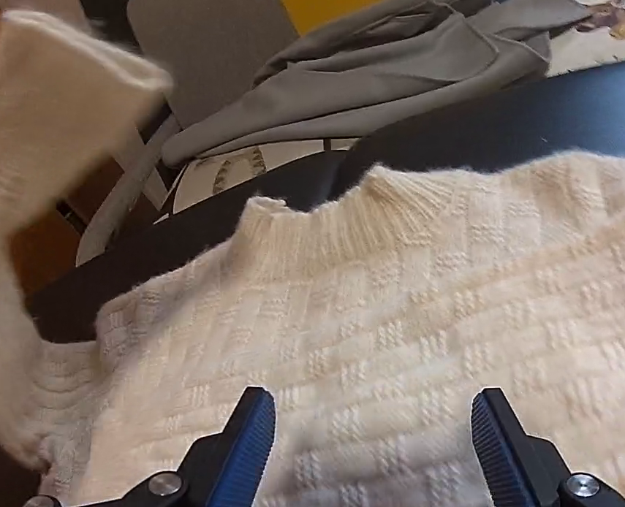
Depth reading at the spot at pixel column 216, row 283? About 31.8 centimetres from the camera.
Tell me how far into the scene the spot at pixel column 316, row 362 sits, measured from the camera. I'd estimate 20.6 centimetres.
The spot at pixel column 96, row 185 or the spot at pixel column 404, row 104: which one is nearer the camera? The nearer one is the spot at pixel column 404, row 104.
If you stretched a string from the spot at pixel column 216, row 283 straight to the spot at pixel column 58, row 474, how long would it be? roughly 19.4 centimetres
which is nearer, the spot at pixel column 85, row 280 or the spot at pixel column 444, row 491 Looks like the spot at pixel column 444, row 491.
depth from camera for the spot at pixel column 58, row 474 26.8 centimetres, roughly.
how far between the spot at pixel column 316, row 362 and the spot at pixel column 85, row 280 About 48.6 centimetres, straight-line.
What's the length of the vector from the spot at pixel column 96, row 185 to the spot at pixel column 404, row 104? Roughly 115.8 centimetres in a straight line.
